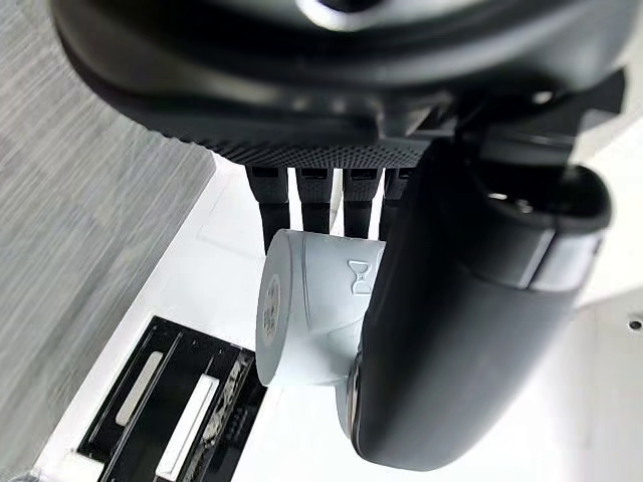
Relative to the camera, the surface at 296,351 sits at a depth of 101 millimetres.
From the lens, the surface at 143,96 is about 48 millimetres away.
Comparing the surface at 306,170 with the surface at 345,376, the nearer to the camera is the surface at 345,376.
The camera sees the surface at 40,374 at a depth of 1010 millimetres.
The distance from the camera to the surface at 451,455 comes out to 71 millimetres.
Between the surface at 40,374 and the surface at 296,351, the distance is 1407 millimetres.
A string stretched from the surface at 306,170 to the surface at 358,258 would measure 43 millimetres.
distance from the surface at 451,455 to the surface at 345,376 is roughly 40 millimetres
